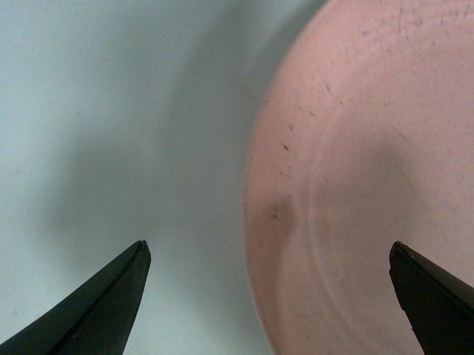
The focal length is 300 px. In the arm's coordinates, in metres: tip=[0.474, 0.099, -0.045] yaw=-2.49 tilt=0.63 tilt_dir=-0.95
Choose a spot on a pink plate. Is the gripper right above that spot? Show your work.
Pink plate: pixel (371, 186)
Going straight down, the gripper lands at: (252, 235)
Offset right in the picture ~ 0.056 m
Offset up in the picture ~ 0.024 m
Picture right, in the arm's axes = (cos(yaw), sin(yaw)) = (cos(-2.49), sin(-2.49)) = (-0.795, -0.606)
Picture up, in the arm's axes = (-sin(yaw), cos(yaw)) = (0.606, -0.795)
Move = offset right * picture right + offset up * picture up = 0.056 * (-0.795, -0.606) + 0.024 * (0.606, -0.795) = (-0.030, -0.053) m
Goal = tip + move = (0.474, 0.099) + (-0.030, -0.053) = (0.444, 0.046) m
Length of the move = sqrt((-0.030)**2 + (-0.053)**2) = 0.061 m
Lined up (within 0.02 m)? 0.061 >= 0.02, so no
